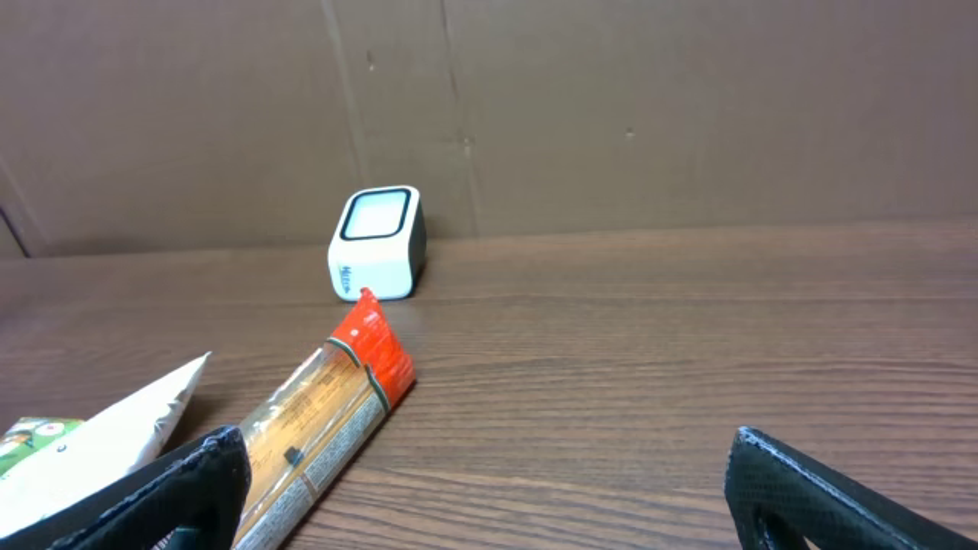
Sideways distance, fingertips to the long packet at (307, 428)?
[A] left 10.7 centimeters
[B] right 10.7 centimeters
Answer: [A] left 10.7 centimeters
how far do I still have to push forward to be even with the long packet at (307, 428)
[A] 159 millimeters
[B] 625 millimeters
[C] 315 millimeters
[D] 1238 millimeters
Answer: [A] 159 millimeters
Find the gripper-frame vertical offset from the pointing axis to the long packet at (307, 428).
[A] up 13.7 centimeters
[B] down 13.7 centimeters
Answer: [B] down 13.7 centimeters
